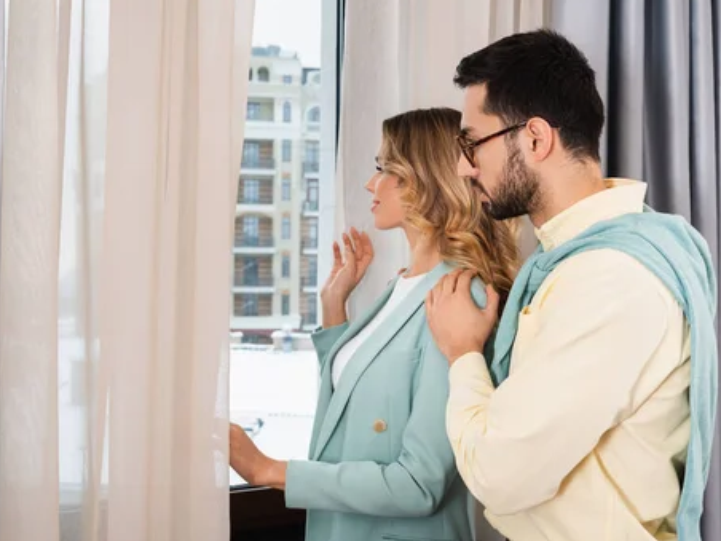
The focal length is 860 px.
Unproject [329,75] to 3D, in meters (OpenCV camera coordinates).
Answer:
(-0.07, -0.42, 1.87)

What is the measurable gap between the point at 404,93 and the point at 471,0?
22 cm

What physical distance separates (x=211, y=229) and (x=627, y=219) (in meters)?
0.60

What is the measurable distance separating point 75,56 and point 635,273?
0.84m

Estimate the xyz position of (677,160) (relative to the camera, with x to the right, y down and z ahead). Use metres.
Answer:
(0.63, -0.22, 1.72)

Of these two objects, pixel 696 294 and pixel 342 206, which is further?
pixel 342 206

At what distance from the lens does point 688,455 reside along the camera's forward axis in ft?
3.68

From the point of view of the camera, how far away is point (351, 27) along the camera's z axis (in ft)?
5.23

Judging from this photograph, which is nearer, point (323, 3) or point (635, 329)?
point (635, 329)

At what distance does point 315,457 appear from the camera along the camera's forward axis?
1430mm

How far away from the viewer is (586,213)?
1205 mm

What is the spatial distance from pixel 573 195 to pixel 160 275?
0.62 metres

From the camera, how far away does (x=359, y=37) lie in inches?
62.9

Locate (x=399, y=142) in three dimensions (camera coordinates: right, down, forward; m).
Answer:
(0.07, -0.22, 1.48)

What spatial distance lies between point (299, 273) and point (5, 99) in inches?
34.8

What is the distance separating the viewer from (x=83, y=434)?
4.15ft

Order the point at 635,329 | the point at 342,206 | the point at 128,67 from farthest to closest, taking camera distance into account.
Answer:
the point at 342,206 → the point at 128,67 → the point at 635,329

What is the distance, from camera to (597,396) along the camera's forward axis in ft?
3.40

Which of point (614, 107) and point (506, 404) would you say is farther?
point (614, 107)

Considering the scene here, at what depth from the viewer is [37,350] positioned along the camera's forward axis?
1.19 metres

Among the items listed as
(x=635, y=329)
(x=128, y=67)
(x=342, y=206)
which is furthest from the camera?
(x=342, y=206)

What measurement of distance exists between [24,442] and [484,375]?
64 cm

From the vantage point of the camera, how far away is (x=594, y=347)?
3.41 ft
